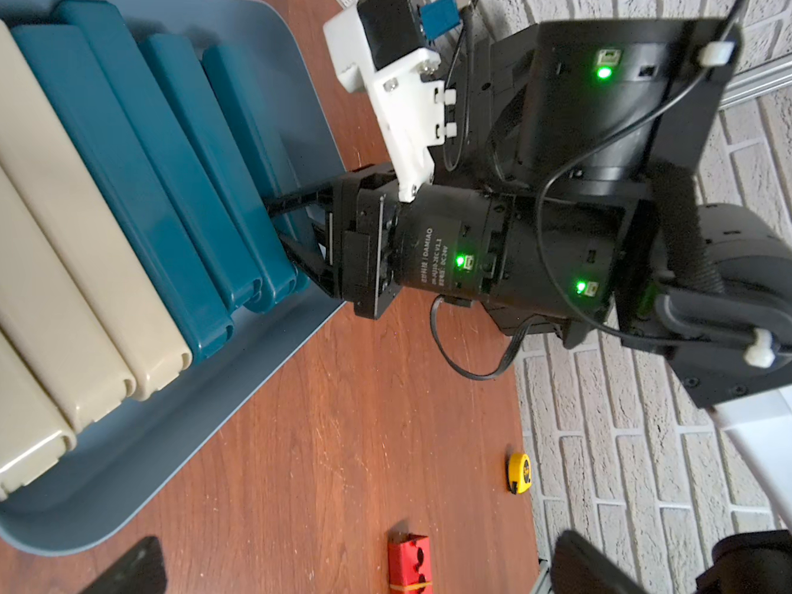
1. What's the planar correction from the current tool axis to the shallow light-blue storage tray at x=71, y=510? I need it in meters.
0.117 meters to the left; 0.047 meters down
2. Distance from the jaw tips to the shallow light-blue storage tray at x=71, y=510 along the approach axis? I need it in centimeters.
4.7 centimeters
